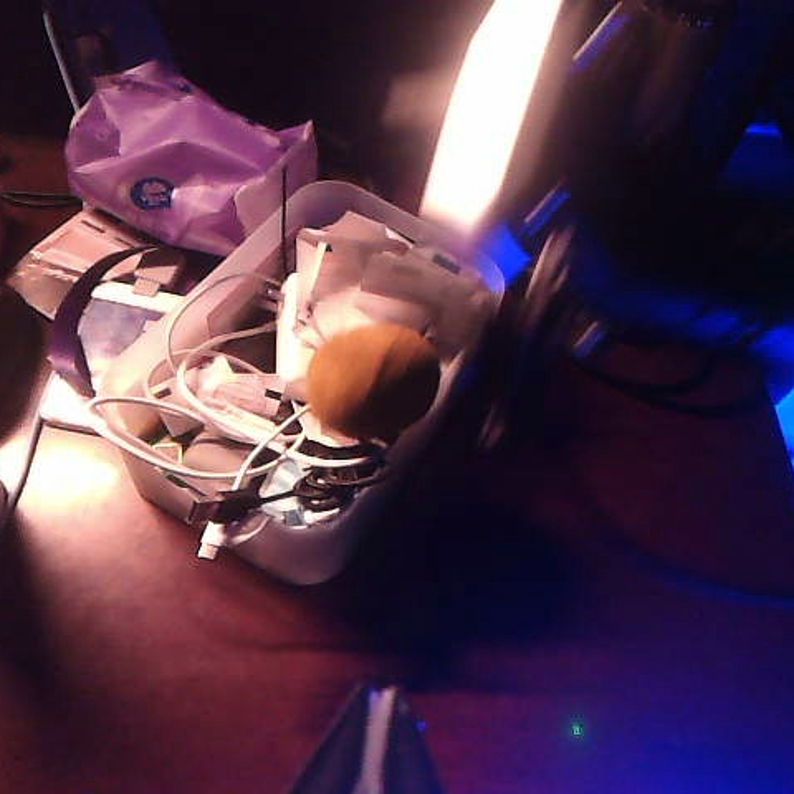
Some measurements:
is the gripper right of the kiwi near column 374, row 377
Write 1 for yes and 0 for no. -> 1
What's the range from the camera to the kiwi near column 374, row 377 in inches? Answer in a sentence. -> From where the picture was taken, the kiwi near column 374, row 377 is about 14.3 inches away.
